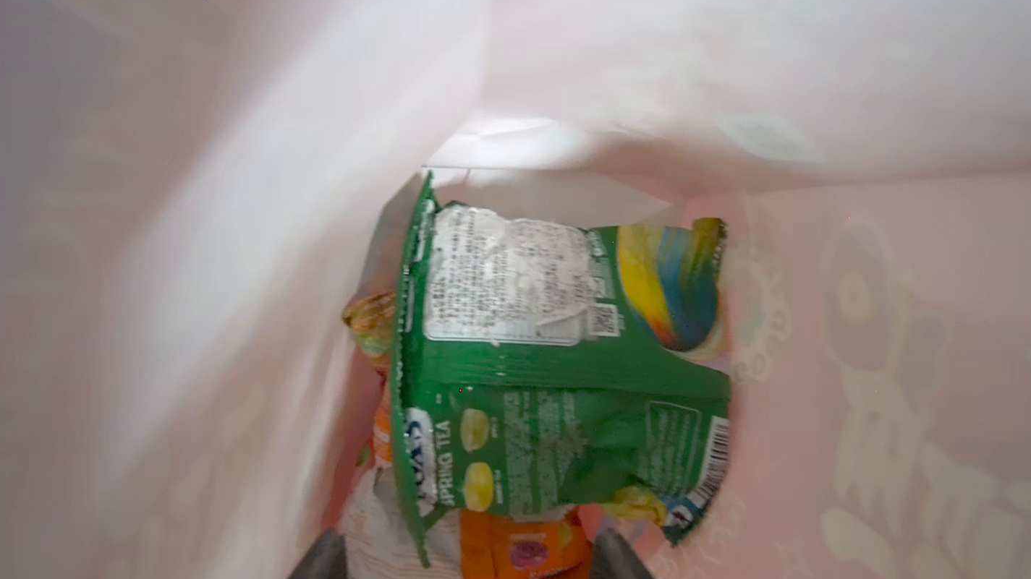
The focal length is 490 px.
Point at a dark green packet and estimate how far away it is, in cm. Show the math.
Location: (564, 378)
Opposite edges: (392, 353), (704, 366)
Apparent span = sqrt((704 - 392)^2 + (366 - 353)^2) = 312 px
Physical span: about 12.0 cm
Distance from the camera = focal length * physical span / apparent span = 490 * 12.0 / 312 = 18.8 cm
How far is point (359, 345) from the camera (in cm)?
20.8
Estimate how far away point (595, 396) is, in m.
0.185
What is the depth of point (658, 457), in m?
0.186
